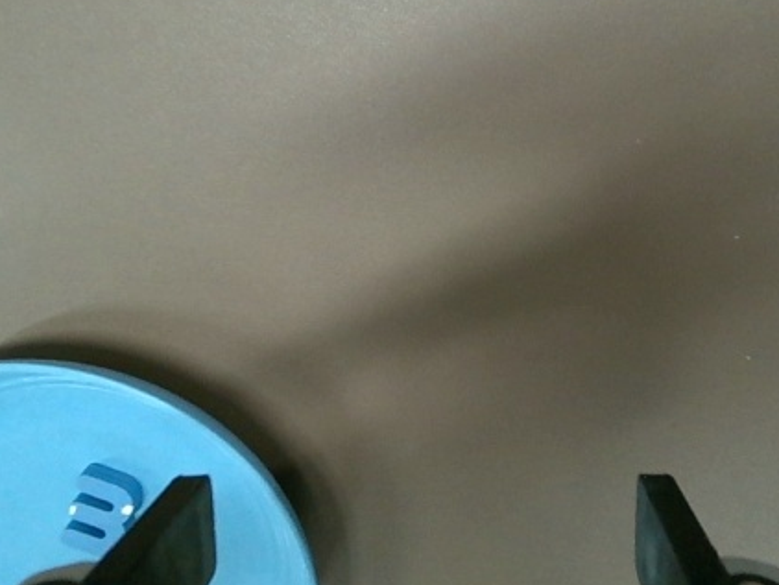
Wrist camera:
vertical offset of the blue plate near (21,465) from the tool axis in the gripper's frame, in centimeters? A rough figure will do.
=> Down 5 centimeters
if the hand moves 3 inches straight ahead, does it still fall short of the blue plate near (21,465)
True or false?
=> True
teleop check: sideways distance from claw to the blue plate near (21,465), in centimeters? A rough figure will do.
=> Left 17 centimeters
